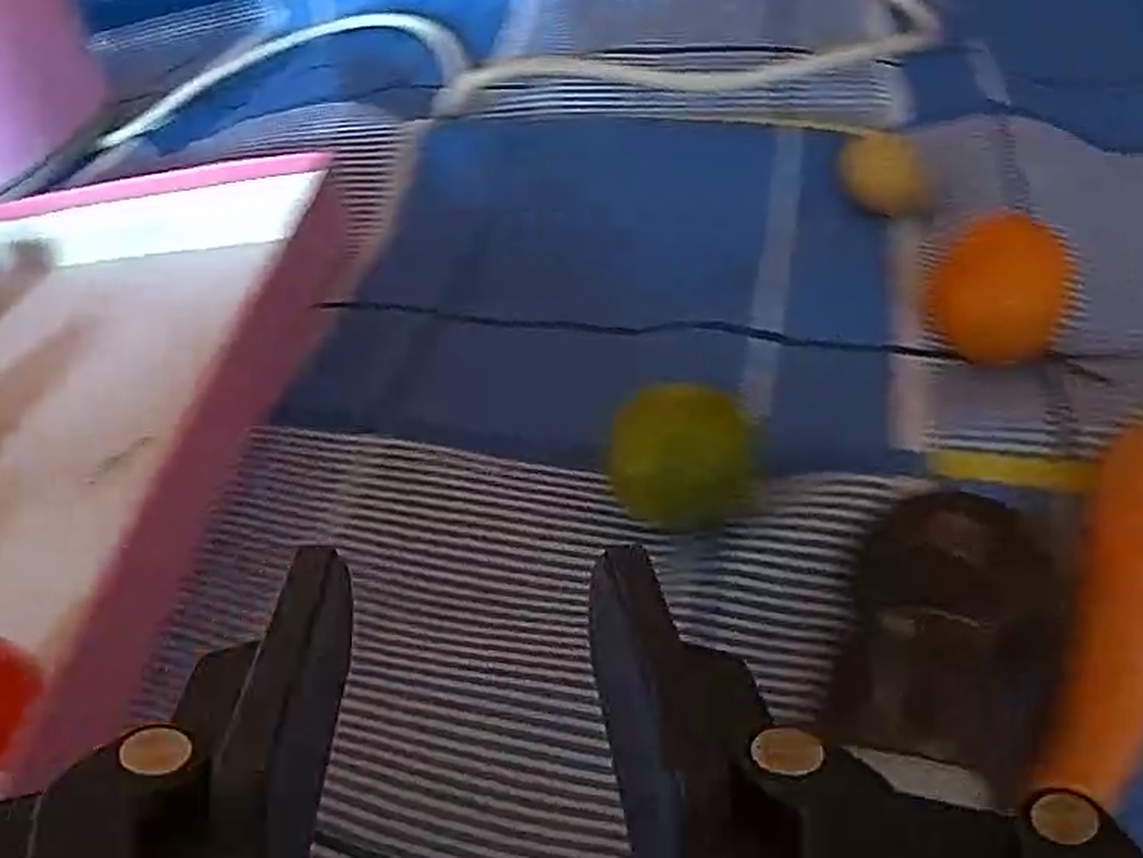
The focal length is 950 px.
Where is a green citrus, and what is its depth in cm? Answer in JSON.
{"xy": [682, 457], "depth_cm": 19.0}
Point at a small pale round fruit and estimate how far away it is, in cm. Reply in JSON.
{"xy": [885, 172], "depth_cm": 26.9}
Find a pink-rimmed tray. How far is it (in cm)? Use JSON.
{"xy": [245, 323], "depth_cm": 24.0}
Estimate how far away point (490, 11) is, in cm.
44.6
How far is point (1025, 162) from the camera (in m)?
0.26
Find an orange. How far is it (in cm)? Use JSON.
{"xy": [1000, 285], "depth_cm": 20.6}
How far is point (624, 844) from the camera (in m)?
0.15
